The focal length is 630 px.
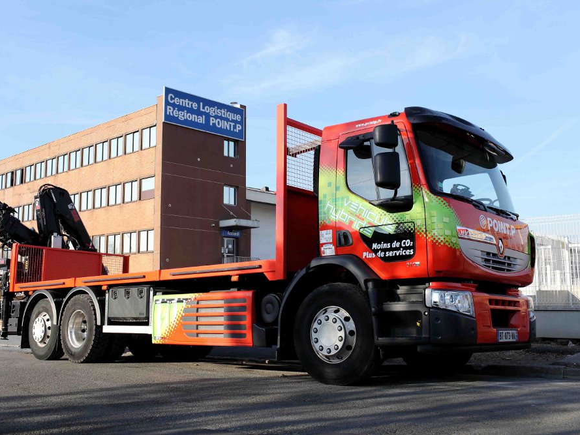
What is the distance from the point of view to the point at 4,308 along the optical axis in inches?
486

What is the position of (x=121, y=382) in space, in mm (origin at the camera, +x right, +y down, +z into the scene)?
(-2105, 2064, 7900)

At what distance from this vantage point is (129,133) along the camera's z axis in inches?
1660

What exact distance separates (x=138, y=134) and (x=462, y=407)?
3822 cm

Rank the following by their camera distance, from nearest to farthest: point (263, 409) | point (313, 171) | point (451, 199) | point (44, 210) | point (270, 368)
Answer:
point (263, 409), point (451, 199), point (313, 171), point (270, 368), point (44, 210)

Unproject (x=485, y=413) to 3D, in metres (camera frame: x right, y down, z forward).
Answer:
(1.69, 1.69, 5.50)

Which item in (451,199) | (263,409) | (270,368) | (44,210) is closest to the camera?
(263,409)

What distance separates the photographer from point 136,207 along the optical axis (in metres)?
40.9

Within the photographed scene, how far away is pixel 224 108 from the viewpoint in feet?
143

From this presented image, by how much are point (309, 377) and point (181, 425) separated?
347cm

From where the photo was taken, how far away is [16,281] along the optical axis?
12.2 metres

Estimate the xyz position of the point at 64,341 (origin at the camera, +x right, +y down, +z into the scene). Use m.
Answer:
(-3.90, 2.15, 10.93)

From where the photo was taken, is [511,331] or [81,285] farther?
[81,285]

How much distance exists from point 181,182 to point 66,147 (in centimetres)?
1199

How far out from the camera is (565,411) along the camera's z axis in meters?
5.60

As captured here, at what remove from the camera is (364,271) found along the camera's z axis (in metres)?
6.94

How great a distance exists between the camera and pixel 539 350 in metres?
11.5

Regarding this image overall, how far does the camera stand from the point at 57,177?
4741 cm

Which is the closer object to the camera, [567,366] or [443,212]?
[443,212]

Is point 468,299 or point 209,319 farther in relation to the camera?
point 209,319

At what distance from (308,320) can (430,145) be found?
8.00 ft

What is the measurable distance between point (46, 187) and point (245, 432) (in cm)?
1100

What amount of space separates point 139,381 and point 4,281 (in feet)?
19.7
